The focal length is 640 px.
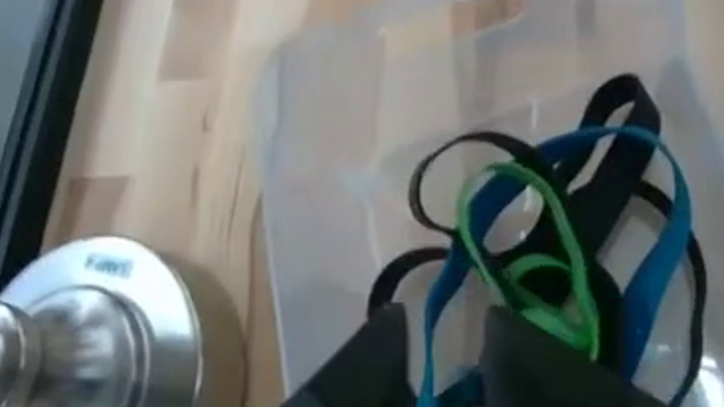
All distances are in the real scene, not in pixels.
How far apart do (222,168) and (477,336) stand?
160 mm

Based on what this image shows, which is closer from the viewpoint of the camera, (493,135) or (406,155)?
(493,135)

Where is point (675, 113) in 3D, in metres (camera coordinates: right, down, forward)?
(0.123, -0.035, 0.246)

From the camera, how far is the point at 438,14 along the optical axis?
0.996ft

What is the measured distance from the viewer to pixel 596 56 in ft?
0.88

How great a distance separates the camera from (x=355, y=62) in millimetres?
312

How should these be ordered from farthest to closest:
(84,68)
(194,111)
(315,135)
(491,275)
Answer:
(84,68) > (194,111) > (315,135) > (491,275)

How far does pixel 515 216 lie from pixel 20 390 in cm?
18.6

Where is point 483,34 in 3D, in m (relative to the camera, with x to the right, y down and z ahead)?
(0.056, -0.077, 0.291)

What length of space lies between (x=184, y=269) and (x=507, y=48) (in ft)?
0.57

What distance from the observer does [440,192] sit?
0.27 m

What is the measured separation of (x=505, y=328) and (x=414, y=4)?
246 mm

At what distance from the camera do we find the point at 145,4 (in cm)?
38.2

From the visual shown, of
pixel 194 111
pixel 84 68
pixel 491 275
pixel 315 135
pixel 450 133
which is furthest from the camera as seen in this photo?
pixel 84 68

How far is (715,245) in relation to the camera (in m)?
0.22

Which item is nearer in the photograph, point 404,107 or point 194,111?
point 404,107

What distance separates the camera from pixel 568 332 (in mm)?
204

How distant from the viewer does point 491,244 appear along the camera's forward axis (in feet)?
0.78

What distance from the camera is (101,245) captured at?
0.28 metres

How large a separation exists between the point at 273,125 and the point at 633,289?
18.3 cm

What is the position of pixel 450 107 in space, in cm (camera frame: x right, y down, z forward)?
(3.9, -4.2, 28.4)

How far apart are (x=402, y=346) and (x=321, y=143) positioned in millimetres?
221
